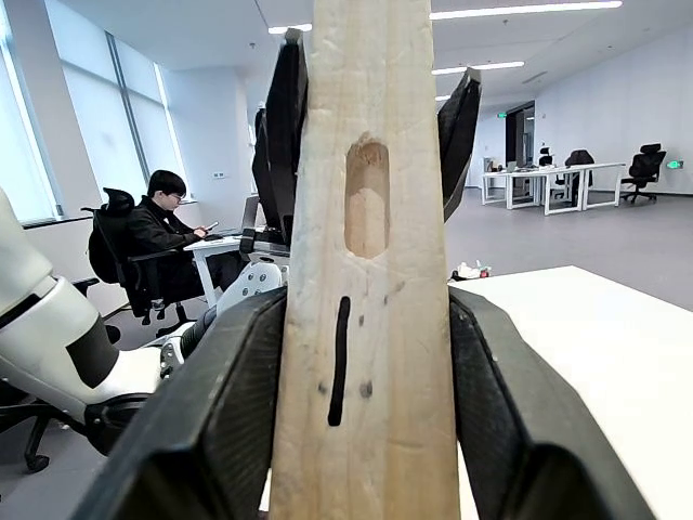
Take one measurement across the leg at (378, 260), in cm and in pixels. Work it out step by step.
Physical size ≈ 4.0 cm
Endpoints: (290, 260), (445, 260)
Size in pixels = 445 − 290 = 155 px
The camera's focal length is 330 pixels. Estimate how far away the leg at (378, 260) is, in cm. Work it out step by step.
Distance = focal length × physical size ÷ size in pixels = 330 × 4.0 ÷ 155 = 8.5 cm
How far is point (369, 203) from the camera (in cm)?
9.2
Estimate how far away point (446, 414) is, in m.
0.07
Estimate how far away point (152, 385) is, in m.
0.29
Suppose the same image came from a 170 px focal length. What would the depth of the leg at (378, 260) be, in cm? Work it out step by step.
Distance = focal length × physical size ÷ size in pixels = 170 × 4.0 ÷ 155 = 4.4 cm
